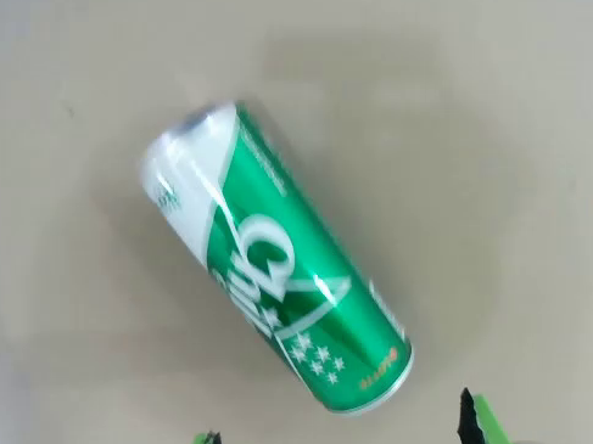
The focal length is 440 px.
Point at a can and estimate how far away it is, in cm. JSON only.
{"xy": [275, 274], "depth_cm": 15.8}
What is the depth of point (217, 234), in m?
0.155
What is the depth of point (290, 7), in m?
0.174
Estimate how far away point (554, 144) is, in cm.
21.5
